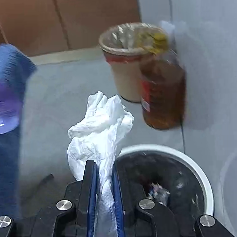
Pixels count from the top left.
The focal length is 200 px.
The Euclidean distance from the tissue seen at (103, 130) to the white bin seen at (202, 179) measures 27.8 cm.
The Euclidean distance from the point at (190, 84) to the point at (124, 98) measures 39.8 cm.
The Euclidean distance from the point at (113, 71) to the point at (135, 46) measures 17.5 cm.
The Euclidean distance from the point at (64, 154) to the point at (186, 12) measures 65.8 cm.
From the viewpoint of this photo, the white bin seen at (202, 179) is 33.5 cm away.
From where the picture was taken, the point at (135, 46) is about 85.8 cm away.
